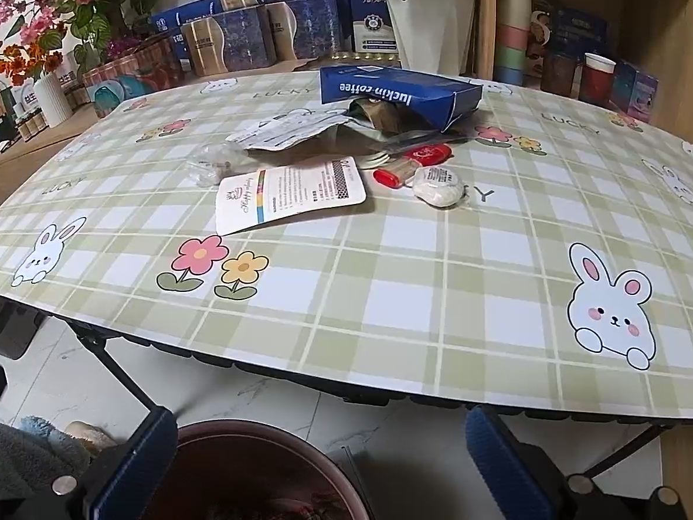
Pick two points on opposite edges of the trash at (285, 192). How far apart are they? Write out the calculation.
Actual span ~ 11.0 cm
Edge pixels: (215, 209), (360, 175)
Span in pixels = sqrt((360 - 215)**2 + (209 - 175)**2) = 149 px
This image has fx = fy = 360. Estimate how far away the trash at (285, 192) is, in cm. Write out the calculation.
Distance from the camera = focal length * actual span / span in pixels = 360 * 11.0 / 149 = 26.6 cm
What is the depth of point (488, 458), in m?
0.092
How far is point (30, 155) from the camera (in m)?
0.849
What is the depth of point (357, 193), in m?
0.241
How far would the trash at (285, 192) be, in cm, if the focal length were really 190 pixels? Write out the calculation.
Distance from the camera = focal length * actual span / span in pixels = 190 * 11.0 / 149 = 14.0 cm
